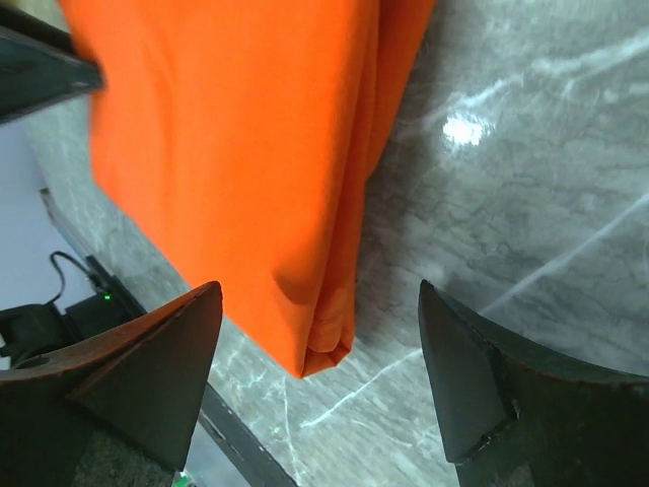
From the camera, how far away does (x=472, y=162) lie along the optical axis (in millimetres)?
124

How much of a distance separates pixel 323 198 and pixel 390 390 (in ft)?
0.405

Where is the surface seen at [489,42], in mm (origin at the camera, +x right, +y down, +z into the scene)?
(42, -54, 106)

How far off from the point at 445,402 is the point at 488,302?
43 millimetres

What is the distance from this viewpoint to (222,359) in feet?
1.215

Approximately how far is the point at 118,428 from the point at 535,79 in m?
0.127

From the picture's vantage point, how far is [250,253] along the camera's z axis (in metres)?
0.160

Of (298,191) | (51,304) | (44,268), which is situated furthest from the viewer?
(44,268)

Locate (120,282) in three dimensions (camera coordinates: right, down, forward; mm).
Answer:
(-294, 57, 548)

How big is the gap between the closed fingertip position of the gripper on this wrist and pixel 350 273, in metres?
0.014

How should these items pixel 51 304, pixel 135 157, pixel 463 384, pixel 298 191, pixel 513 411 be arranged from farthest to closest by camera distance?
pixel 51 304 > pixel 135 157 > pixel 298 191 > pixel 463 384 > pixel 513 411

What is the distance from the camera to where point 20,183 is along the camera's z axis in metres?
0.666

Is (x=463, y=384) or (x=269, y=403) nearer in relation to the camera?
(x=463, y=384)

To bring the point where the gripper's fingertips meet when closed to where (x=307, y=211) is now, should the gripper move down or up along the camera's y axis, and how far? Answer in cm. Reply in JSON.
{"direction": "up", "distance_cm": 2.8}

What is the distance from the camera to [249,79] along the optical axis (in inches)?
5.10

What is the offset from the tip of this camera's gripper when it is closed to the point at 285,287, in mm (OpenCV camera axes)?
(-12, -1, 1)

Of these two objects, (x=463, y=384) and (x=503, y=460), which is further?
(x=463, y=384)

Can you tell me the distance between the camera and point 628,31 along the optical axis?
0.284 ft

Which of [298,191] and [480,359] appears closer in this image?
[480,359]

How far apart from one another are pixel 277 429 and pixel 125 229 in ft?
0.853

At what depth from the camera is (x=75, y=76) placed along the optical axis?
0.763 ft

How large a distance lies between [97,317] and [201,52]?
49.2 cm

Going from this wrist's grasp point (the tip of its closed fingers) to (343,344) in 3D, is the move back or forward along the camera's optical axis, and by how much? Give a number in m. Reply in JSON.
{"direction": "forward", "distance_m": 0.034}

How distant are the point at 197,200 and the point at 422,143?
103 mm

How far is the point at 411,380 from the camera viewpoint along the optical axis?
0.618 feet

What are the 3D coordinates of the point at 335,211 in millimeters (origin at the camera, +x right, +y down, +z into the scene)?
(1, -10, 127)

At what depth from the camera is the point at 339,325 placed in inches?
6.45
